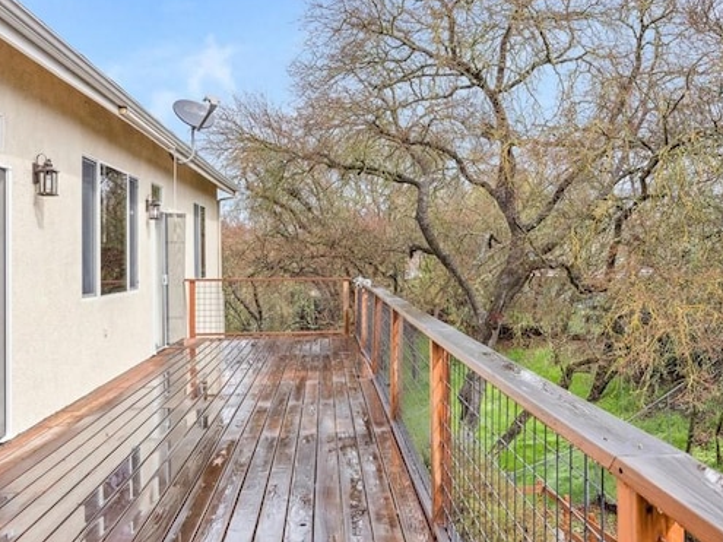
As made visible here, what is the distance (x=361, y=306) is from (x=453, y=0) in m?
4.43

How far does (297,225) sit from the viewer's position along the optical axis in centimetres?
1371

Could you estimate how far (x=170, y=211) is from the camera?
26.0 feet

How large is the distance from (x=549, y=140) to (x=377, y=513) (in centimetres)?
620

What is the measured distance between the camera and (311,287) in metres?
14.4

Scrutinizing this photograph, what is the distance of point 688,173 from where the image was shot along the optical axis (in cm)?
625

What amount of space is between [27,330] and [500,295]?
698cm

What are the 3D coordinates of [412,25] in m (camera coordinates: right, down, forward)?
(0.73, -3.47, 8.25)

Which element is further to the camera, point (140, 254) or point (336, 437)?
point (140, 254)

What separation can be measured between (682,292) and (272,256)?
377 inches

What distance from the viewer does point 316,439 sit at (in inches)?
153

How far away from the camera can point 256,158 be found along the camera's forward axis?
11454mm

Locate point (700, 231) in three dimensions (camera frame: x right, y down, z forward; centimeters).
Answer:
(392, -46, 654)

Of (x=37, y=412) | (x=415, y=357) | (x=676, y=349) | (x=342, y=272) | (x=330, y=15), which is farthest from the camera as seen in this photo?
(x=342, y=272)

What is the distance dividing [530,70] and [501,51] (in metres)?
0.52

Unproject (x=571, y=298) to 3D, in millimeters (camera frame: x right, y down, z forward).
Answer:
(3241, 427, 8824)

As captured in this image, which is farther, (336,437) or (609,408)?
(609,408)

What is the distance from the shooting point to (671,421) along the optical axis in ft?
30.9

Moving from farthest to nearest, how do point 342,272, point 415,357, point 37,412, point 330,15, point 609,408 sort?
point 342,272 > point 609,408 > point 330,15 > point 37,412 > point 415,357

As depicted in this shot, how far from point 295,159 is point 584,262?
5277 mm

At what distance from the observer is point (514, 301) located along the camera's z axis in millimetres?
10156

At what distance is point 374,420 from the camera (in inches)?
169

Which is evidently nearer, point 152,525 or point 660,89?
point 152,525
